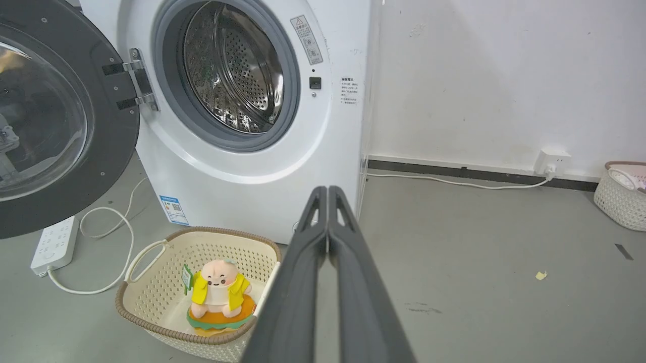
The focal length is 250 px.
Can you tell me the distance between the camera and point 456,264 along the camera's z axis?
684 millimetres

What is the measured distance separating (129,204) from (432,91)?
1225 millimetres

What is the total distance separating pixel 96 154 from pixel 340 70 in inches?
21.20

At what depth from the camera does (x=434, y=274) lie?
0.664 meters

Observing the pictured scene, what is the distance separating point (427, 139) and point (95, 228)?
1.272 m

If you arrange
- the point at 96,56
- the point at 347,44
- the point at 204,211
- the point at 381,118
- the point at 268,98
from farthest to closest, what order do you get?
the point at 381,118 > the point at 268,98 > the point at 204,211 > the point at 96,56 > the point at 347,44

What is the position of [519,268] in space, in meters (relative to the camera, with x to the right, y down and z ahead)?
(0.548, 0.249, 0.664)

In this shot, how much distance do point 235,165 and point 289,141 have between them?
0.169 metres

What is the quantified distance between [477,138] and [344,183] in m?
0.699

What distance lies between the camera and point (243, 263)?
0.624 m

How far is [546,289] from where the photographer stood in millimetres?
607

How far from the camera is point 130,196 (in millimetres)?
992

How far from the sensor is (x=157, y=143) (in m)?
0.629

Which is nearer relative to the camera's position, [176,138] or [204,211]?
[176,138]

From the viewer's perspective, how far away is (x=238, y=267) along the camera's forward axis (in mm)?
639

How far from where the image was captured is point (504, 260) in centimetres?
69.0

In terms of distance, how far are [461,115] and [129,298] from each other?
1111mm

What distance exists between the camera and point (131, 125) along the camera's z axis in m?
0.552

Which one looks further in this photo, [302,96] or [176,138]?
[176,138]

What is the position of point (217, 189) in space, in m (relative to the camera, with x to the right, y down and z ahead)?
(-0.280, 0.030, 0.662)

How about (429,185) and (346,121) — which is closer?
(346,121)

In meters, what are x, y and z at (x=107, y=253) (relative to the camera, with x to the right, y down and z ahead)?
(-0.659, 0.233, 0.739)

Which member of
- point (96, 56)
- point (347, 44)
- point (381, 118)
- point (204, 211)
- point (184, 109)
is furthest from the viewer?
point (381, 118)
